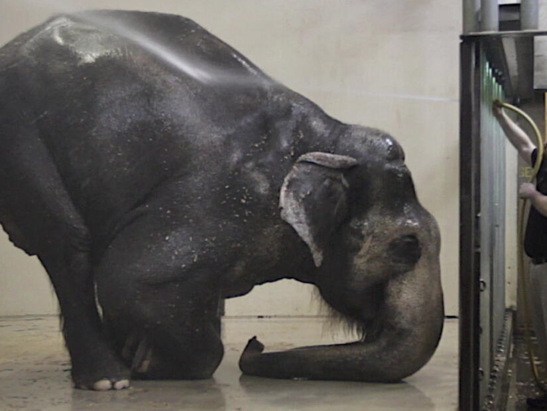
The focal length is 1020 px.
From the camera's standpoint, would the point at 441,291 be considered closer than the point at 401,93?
Yes

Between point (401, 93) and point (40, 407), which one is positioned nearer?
point (40, 407)

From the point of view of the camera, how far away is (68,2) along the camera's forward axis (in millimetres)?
5654

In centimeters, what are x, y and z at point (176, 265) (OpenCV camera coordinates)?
(-44, 27, 466)

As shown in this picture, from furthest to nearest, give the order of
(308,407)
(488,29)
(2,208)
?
(2,208) > (308,407) > (488,29)

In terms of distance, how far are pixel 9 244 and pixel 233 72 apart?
5.50ft

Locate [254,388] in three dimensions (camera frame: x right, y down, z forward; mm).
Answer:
(-88, 835, 4676)

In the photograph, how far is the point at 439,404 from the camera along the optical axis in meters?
4.33

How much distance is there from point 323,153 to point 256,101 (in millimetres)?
446

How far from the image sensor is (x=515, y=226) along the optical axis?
6.96 metres

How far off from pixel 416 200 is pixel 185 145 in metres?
1.13

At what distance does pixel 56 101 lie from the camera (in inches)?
192

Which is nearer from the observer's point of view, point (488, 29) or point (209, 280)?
point (488, 29)

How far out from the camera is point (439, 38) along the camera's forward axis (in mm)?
5925

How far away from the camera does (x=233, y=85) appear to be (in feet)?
16.6

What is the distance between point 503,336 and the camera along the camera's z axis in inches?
238

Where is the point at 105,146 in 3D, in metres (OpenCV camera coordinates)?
(-0.79, -0.28, 4.83)

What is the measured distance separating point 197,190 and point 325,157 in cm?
62

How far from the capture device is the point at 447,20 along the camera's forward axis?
19.5 ft

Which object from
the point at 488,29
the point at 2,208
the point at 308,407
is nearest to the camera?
the point at 488,29

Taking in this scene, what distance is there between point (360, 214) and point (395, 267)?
0.97ft

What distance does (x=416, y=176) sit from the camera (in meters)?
5.87

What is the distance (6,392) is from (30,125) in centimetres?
125
